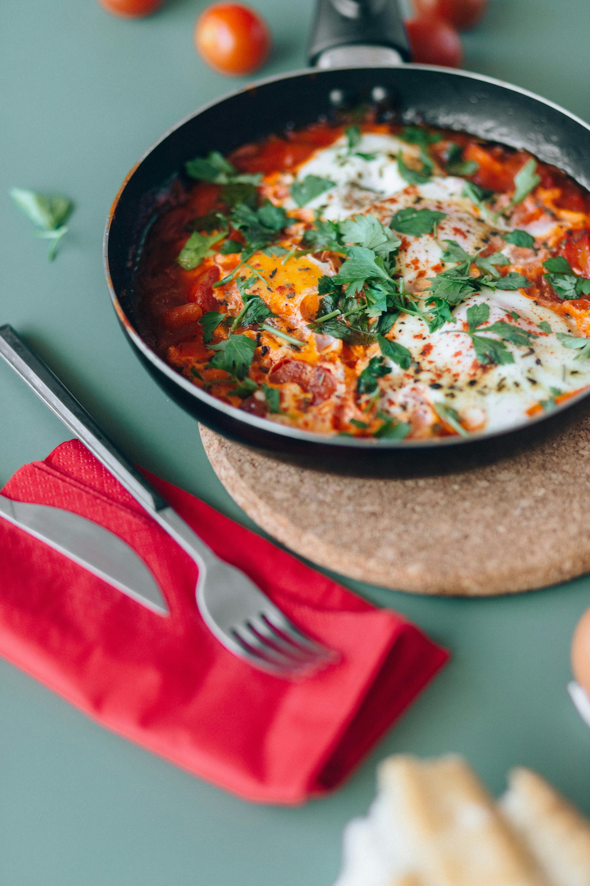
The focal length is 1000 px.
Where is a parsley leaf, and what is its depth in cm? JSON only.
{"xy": [218, 171], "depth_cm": 51.7}
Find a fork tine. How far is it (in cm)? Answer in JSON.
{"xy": [262, 648], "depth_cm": 37.0}
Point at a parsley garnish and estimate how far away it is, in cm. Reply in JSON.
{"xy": [491, 345], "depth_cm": 41.5}
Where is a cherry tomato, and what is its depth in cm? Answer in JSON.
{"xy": [433, 42], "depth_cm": 57.0}
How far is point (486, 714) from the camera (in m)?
0.375
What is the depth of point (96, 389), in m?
0.470
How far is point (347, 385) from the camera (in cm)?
42.4
